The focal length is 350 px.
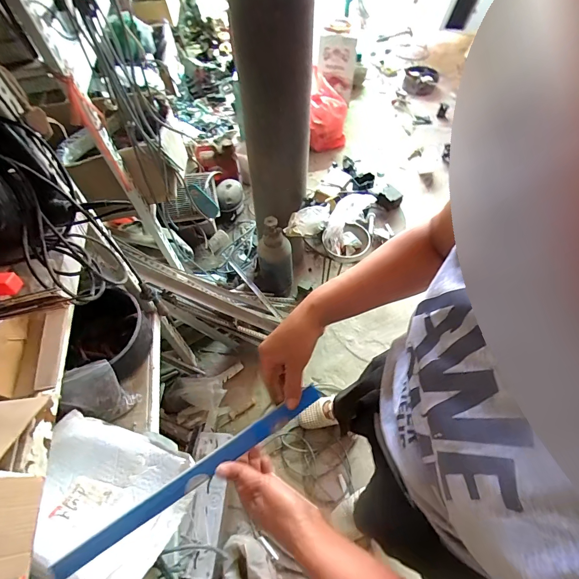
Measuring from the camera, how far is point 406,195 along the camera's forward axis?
1.898 m

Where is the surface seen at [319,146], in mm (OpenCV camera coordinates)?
(174, -823, 1982)

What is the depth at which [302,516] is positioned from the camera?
1.180 ft

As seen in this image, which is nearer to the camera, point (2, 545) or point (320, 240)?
point (2, 545)

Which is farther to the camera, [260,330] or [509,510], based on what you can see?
[260,330]

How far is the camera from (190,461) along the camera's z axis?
61.9 cm

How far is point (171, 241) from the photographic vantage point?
4.393ft

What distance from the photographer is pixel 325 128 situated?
1920mm

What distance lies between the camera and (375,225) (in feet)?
4.051

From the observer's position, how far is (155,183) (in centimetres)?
106.5

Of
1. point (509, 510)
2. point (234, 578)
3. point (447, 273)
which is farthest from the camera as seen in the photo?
point (234, 578)

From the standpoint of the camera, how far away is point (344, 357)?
1.426m

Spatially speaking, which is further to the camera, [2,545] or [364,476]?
[364,476]

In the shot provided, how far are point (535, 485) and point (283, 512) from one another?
0.836 feet

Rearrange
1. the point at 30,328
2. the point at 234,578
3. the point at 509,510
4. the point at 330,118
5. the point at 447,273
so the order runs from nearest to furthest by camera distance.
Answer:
the point at 509,510 → the point at 447,273 → the point at 30,328 → the point at 234,578 → the point at 330,118

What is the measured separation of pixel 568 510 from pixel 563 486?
0.011 metres

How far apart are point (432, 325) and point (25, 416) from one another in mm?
466

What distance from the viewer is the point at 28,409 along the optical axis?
1.385 ft

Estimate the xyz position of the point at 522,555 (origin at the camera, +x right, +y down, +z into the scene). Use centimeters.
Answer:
(12.5, 14.3, 18.5)

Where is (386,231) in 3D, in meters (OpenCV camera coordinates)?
(0.326, -0.196, 1.163)

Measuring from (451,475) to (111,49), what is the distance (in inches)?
41.04

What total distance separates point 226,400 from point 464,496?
3.829 feet

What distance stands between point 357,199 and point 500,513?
1016 millimetres
